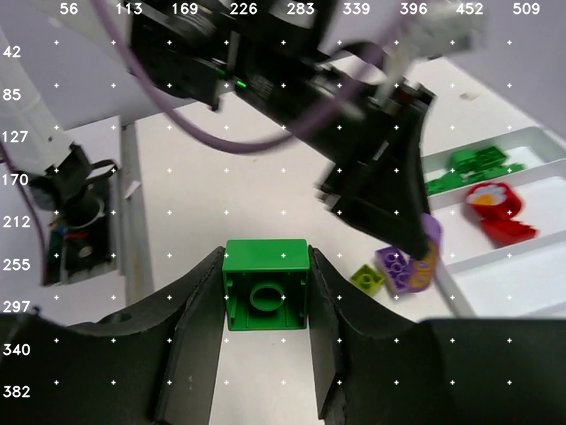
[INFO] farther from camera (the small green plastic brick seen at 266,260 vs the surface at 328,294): the small green plastic brick seen at 266,260
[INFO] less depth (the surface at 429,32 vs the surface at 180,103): the surface at 429,32
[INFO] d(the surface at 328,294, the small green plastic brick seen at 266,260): 1.5 inches
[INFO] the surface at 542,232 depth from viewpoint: 18.4 inches
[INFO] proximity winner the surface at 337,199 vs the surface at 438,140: the surface at 337,199
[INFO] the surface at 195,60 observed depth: 9.9 inches
